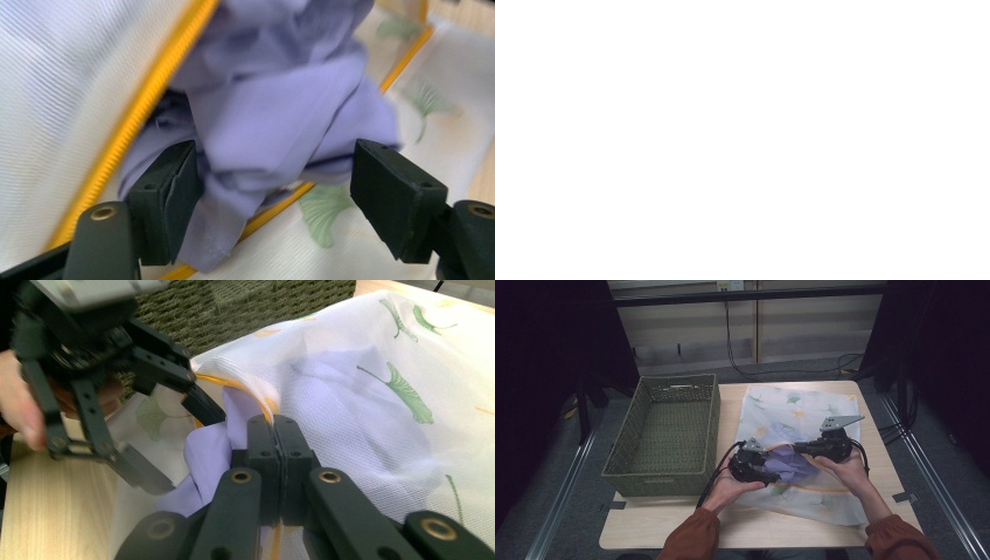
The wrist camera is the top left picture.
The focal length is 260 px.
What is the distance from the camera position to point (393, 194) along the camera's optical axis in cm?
7.2

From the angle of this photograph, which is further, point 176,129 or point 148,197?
point 176,129

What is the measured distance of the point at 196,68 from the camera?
0.078 meters

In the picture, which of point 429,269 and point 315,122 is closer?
point 315,122

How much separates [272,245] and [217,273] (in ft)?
0.111

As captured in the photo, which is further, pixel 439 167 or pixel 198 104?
pixel 439 167

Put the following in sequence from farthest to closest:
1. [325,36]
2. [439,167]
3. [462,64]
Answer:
[462,64] > [439,167] > [325,36]

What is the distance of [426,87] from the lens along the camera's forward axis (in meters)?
0.213

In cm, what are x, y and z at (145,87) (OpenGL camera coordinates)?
(-2.6, 1.4, -6.8)

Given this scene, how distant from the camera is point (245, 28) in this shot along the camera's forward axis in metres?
0.073

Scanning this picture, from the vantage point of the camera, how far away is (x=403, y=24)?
24.7 centimetres

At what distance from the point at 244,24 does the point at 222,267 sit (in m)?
0.110

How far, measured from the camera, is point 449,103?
0.683 feet

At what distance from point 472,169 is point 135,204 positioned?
220 mm

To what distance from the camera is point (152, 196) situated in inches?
2.51

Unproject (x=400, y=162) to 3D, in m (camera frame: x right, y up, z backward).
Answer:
(0.047, -0.007, -0.079)

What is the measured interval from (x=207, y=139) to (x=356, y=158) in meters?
0.051

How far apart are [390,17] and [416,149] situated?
0.467ft

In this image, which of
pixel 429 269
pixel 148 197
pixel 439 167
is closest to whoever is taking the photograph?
pixel 148 197

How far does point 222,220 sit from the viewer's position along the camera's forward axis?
9.4 cm

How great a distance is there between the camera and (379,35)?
236mm

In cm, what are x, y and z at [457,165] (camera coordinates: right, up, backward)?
(14.8, -1.8, -18.1)

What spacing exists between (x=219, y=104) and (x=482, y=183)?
7.88 inches
